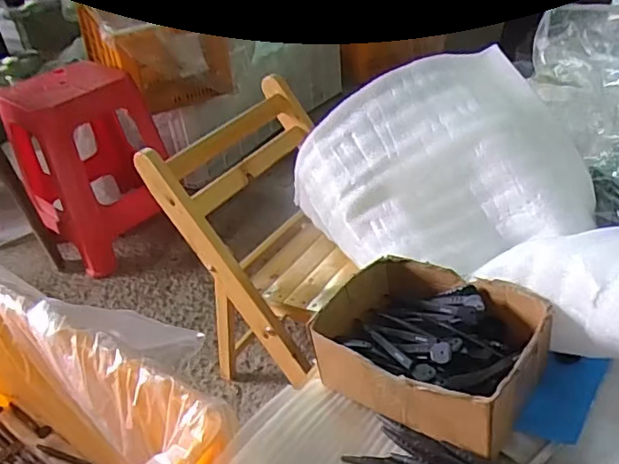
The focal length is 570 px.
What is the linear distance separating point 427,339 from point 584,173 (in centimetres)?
22.3

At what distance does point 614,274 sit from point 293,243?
0.726 metres

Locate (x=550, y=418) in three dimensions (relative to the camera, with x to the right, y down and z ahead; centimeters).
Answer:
(18.3, 14.2, 42.8)

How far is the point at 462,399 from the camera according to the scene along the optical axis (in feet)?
1.254

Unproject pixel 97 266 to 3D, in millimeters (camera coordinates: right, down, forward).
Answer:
(-576, 95, 1558)

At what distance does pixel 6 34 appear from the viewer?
83.79 inches

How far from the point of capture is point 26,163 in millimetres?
1542

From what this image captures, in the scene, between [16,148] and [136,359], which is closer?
[136,359]

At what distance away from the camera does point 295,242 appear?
1085 mm

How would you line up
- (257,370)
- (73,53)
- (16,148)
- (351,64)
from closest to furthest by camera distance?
(257,370), (16,148), (73,53), (351,64)

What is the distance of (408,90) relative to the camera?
0.573 metres

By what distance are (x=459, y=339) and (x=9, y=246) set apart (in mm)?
1641

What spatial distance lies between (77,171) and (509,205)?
1205 mm

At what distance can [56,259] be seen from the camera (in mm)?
1594

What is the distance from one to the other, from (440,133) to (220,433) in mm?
334

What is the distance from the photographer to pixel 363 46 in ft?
8.128

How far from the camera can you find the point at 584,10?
98.8cm

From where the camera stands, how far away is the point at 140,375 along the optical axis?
1.587 feet

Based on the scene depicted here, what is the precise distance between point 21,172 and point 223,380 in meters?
0.851

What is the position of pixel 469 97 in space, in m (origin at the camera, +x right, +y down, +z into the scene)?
(0.157, -0.131, 0.552)

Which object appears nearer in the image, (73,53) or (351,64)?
(73,53)

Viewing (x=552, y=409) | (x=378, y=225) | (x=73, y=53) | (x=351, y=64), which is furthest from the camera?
(x=351, y=64)

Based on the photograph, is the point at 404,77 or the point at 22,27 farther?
the point at 22,27
